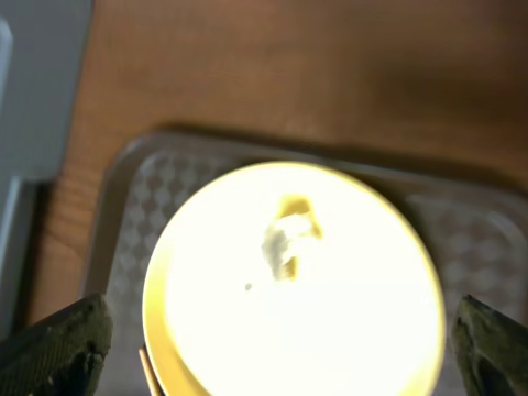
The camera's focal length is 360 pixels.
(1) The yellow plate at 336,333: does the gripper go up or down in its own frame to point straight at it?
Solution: Down
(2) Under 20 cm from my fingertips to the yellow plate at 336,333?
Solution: Yes
